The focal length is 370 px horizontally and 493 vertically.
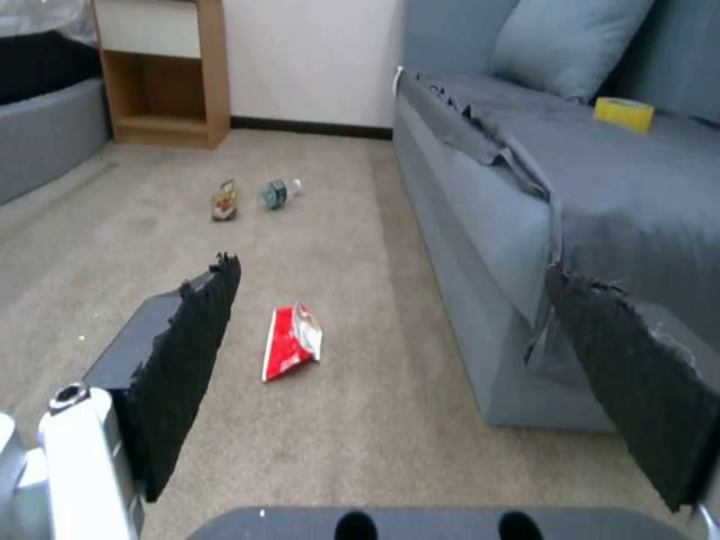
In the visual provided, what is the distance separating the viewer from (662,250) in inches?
16.97

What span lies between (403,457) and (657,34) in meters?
1.165

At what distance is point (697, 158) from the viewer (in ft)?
2.184

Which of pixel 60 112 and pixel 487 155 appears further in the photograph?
pixel 60 112

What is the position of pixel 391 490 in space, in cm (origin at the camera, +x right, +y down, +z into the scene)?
(4.3, 23.4, 51.3)

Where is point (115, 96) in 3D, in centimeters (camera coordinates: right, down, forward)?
(-99.2, -52.6, 146.2)

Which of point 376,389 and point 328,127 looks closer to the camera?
point 376,389

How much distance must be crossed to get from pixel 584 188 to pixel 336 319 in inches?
19.48

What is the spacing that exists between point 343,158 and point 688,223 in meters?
1.301

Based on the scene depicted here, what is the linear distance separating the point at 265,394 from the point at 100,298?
1.414ft

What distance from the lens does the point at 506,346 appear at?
53.6 cm

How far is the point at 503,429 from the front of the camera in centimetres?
60.9

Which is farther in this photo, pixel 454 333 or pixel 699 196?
pixel 454 333

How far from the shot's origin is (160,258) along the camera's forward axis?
35.24 inches

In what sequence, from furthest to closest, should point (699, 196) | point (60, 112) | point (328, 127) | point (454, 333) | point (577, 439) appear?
point (328, 127) → point (60, 112) → point (454, 333) → point (577, 439) → point (699, 196)

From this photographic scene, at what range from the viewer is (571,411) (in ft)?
1.927

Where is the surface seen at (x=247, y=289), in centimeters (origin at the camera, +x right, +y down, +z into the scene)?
(-26.0, 3.3, 83.4)

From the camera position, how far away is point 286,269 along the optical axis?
91.1cm

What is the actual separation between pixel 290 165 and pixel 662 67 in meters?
1.228

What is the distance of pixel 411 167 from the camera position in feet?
3.975

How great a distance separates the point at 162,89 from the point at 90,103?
0.367 meters

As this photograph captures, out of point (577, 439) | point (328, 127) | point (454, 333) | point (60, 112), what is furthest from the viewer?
point (328, 127)

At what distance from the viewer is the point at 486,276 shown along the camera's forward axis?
23.06 inches
